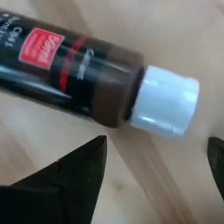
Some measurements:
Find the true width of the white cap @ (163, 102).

About 2.3 cm

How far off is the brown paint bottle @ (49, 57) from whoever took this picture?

About 7.9 cm

